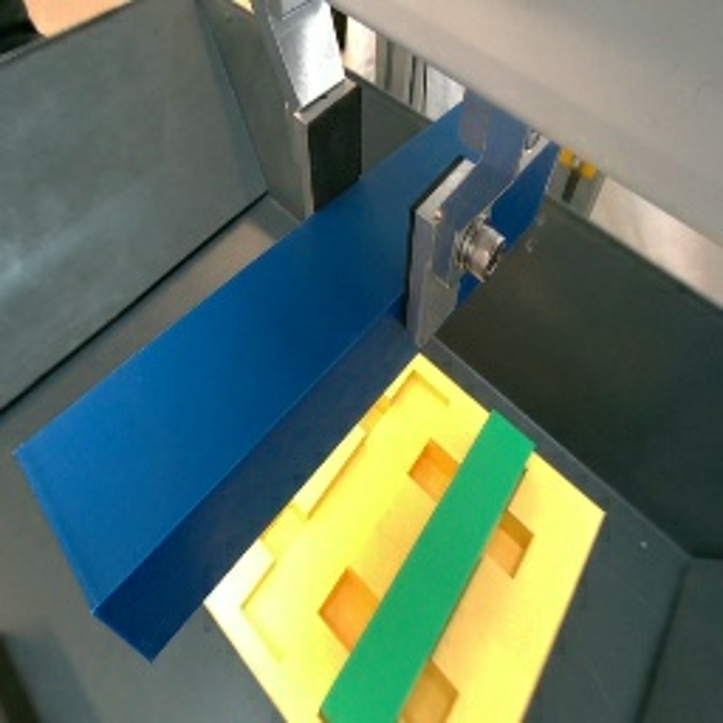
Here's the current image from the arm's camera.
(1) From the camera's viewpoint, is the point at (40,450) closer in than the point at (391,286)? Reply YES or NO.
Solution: YES
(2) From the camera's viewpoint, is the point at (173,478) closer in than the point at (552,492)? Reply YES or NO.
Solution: YES
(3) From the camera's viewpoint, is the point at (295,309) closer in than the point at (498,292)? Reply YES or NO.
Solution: YES
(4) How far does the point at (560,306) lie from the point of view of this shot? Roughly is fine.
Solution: Roughly 0.37m from the viewpoint.
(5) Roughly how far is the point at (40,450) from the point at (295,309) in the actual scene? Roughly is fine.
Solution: 0.07m
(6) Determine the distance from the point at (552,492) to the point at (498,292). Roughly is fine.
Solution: It's about 0.14m.
